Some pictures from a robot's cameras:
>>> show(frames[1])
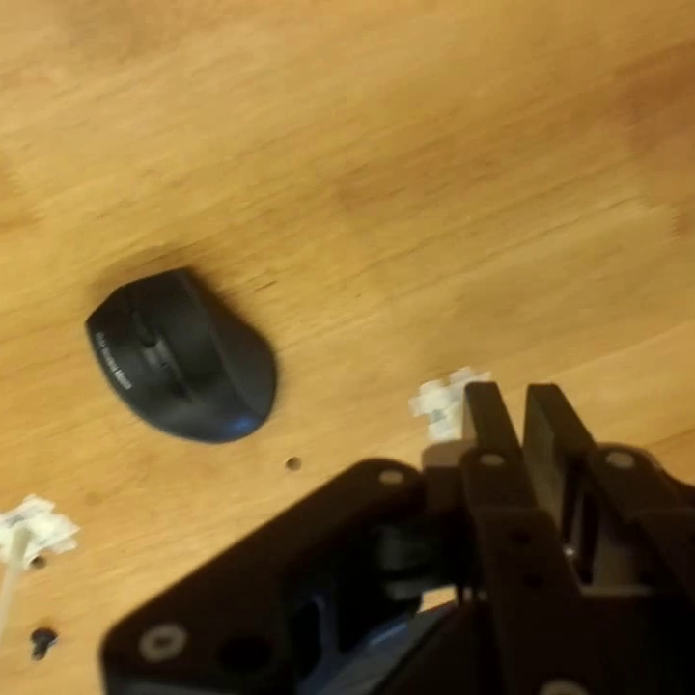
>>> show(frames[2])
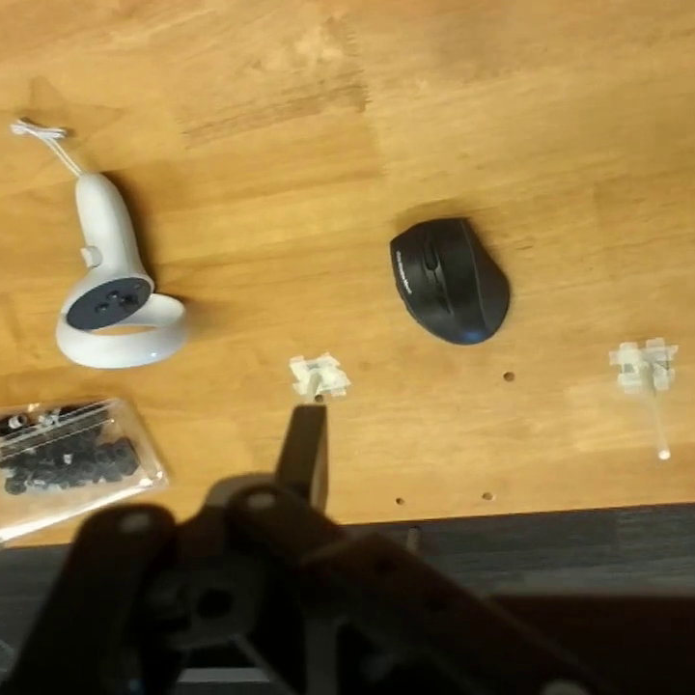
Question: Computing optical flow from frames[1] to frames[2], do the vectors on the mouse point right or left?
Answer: right

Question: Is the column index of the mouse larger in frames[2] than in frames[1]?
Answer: yes

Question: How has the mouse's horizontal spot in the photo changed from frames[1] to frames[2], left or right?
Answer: right

